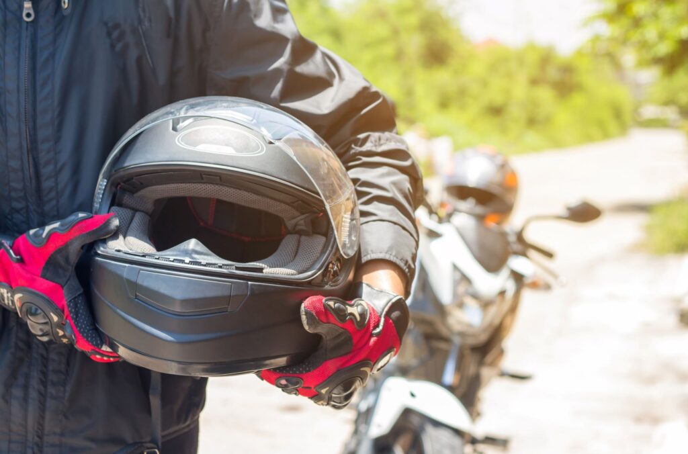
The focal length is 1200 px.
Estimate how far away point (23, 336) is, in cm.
121.3
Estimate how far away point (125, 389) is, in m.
1.238
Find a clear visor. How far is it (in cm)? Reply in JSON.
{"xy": [275, 133], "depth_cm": 116.3}
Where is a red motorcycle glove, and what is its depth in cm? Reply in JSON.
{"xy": [344, 344], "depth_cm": 113.3}
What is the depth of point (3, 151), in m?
1.189
